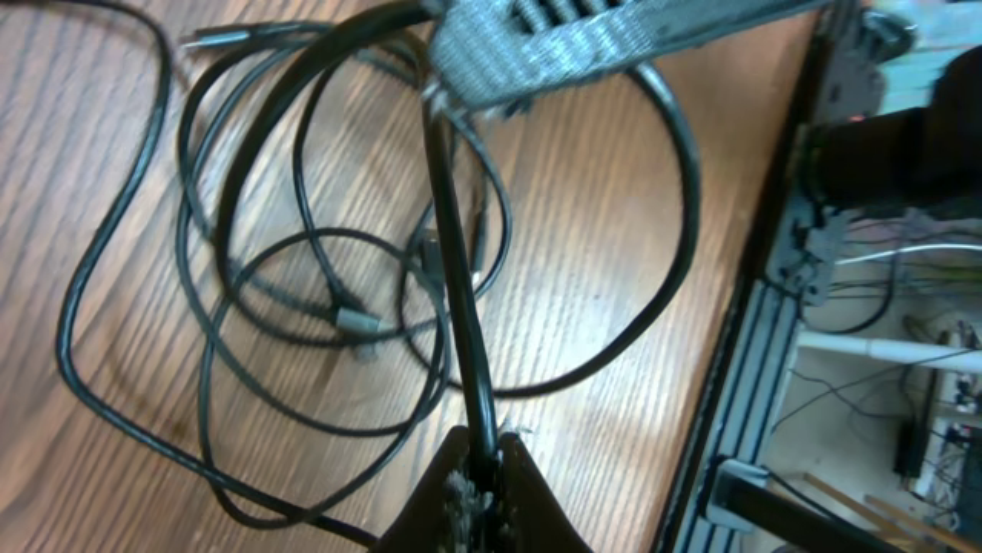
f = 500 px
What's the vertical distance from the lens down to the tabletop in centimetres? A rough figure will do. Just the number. 28
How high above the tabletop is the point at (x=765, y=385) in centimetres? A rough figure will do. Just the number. 2
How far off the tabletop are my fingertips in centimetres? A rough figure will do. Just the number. 19
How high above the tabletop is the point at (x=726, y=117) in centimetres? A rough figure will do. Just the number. 0
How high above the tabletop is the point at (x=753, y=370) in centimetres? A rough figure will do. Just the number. 2
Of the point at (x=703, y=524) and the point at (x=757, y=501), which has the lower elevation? point at (x=703, y=524)
